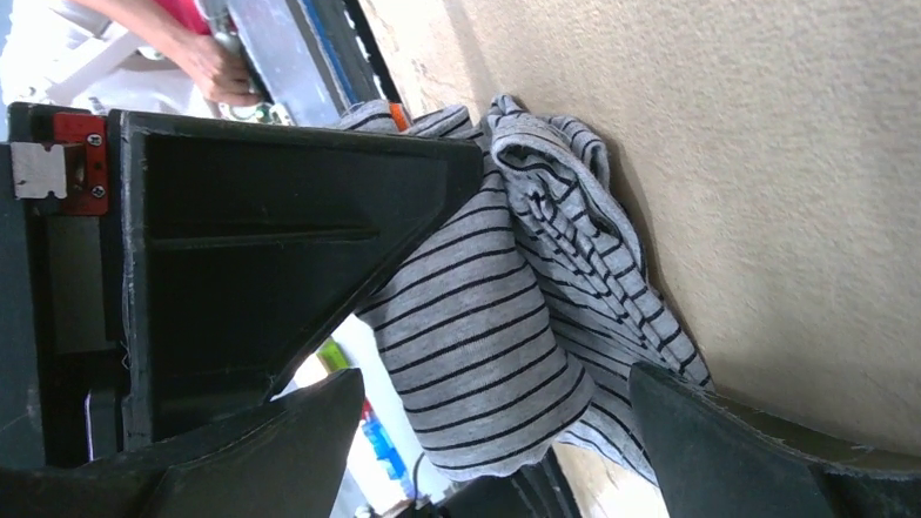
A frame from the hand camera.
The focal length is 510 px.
The grey-and-white striped underwear seen at (516,317) has a depth from the camera of 13.6 cm.
I need to move sideways to line up with the grey-and-white striped underwear seen at (516,317), and the move is 0.6 cm right.
